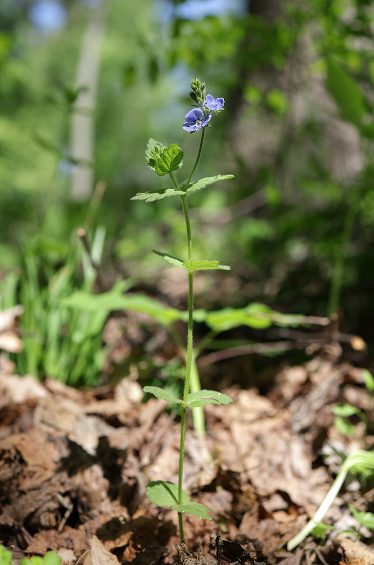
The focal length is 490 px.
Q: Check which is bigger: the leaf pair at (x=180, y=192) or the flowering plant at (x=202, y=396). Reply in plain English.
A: the flowering plant
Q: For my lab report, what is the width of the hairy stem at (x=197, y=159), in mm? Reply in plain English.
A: Close to 1 mm.
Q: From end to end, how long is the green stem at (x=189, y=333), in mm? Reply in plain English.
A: My estimate is 152 mm.
